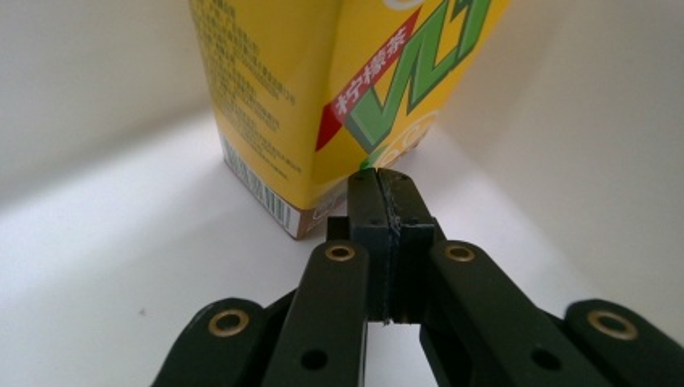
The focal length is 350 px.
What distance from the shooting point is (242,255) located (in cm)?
11.4

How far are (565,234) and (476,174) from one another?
3.8 cm

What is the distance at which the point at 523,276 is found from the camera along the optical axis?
0.126 metres

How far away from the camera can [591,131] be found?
0.336 ft

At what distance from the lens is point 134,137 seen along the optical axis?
119mm

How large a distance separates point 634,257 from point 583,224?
0.055 feet

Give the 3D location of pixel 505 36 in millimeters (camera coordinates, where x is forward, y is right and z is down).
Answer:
(108, 52, -49)

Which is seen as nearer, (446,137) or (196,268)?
(196,268)

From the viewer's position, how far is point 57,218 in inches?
4.35

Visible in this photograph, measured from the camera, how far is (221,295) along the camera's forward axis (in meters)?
0.108

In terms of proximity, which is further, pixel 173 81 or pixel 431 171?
pixel 431 171

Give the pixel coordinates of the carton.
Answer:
(323, 89)

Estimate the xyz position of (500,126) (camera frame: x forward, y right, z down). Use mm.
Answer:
(125, 58, -24)

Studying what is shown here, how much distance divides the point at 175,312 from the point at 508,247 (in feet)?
0.383

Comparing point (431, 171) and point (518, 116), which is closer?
point (518, 116)

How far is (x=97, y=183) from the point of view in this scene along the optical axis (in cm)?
11.7

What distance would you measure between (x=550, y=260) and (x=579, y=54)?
7.4 cm

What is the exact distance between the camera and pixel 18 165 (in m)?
0.101
